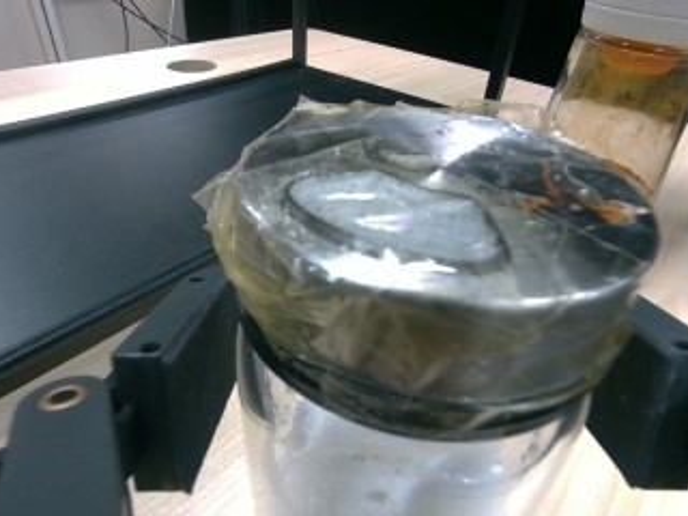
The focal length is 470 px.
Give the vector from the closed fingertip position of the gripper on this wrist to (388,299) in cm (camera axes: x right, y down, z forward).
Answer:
(-0.7, -0.3, -6.6)

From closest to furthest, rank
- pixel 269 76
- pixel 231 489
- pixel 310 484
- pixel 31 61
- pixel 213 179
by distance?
pixel 310 484, pixel 231 489, pixel 213 179, pixel 269 76, pixel 31 61

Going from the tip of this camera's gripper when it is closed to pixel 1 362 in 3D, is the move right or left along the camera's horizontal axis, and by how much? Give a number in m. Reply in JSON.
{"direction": "left", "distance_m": 0.116}

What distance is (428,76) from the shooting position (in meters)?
0.473

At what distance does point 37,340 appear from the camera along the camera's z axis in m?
0.153

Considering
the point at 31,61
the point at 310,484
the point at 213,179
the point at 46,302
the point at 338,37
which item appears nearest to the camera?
the point at 310,484

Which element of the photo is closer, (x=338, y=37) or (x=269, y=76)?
(x=269, y=76)

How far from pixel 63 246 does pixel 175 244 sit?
4.5 centimetres

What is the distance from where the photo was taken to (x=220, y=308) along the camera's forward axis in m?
0.084

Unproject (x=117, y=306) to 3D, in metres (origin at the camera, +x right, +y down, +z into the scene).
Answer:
(-0.082, 0.017, 0.170)

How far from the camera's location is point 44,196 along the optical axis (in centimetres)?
22.9

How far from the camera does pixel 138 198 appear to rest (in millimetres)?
232

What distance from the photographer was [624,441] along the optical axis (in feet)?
0.242

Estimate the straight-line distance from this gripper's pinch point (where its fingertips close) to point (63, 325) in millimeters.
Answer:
118

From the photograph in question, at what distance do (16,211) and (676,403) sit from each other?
0.253 metres

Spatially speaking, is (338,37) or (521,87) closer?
(521,87)

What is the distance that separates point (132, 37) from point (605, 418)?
187.1 centimetres

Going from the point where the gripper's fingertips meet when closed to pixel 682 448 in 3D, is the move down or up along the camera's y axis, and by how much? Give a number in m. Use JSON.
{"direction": "down", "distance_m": 0.021}

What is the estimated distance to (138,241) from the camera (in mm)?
203

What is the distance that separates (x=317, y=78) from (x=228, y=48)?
191mm

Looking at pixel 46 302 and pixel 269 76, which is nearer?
pixel 46 302

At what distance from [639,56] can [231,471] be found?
0.668ft

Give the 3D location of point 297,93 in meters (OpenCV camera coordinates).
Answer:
(-0.037, -0.130, 0.371)

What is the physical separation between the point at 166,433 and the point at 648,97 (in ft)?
0.667

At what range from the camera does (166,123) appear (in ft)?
1.010

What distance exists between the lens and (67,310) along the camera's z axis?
167 millimetres

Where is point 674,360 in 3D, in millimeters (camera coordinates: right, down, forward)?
(46, 14, 64)
